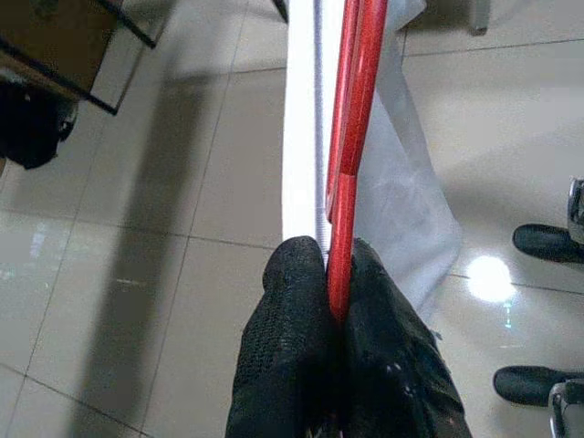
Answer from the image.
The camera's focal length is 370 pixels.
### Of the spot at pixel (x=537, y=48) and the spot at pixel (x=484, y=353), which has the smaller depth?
The spot at pixel (x=484, y=353)

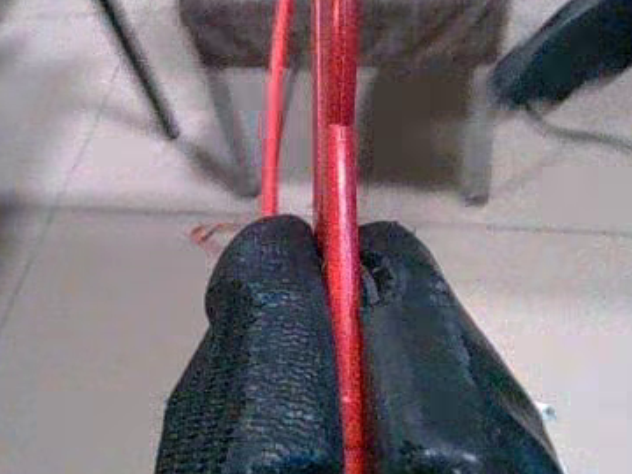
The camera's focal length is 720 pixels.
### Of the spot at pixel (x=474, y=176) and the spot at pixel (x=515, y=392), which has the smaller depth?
The spot at pixel (x=515, y=392)

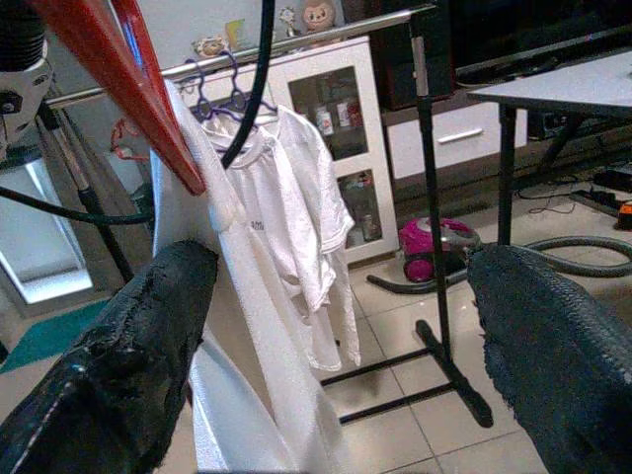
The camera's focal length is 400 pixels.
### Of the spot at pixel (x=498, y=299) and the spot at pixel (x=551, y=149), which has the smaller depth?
The spot at pixel (x=498, y=299)

